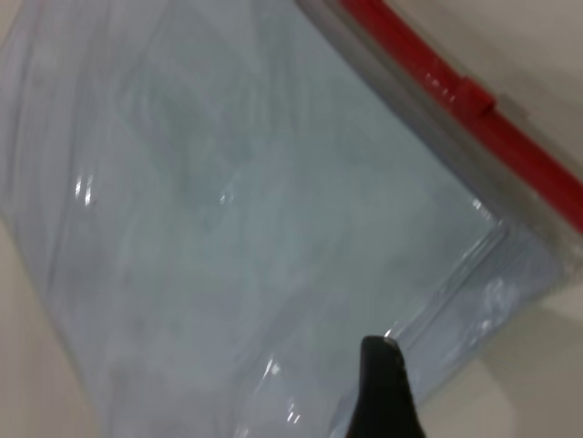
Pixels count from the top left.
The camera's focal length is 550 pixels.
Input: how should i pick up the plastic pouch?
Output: gently pinch it by an edge
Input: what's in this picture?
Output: a blurry close-up of a clear plastic zip bag with something flat and pale inside, lying on a light surface, with a dark gripper tip at the bottom edge.
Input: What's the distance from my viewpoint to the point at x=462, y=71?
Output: 18.4 centimetres
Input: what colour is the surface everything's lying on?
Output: pale cream or beige
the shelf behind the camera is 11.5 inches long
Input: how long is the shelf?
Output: 11.5 inches
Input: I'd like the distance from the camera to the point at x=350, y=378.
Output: 20.5 centimetres
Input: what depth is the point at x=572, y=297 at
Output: 16.4 centimetres
